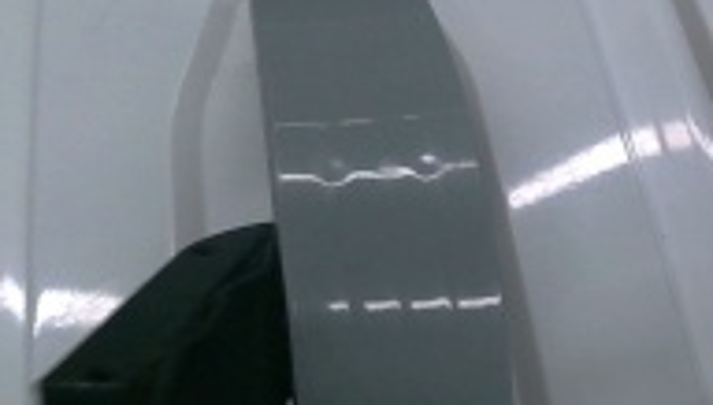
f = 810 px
* **depth reading for the grey strap handle at (x=388, y=250):** 9.4 cm
* **excess range of the surface at (x=139, y=27) relative to the lid at (x=655, y=68):** 2.1 cm
* **the surface at (x=295, y=83) or the surface at (x=202, y=183) farther away:** The surface at (x=202, y=183)
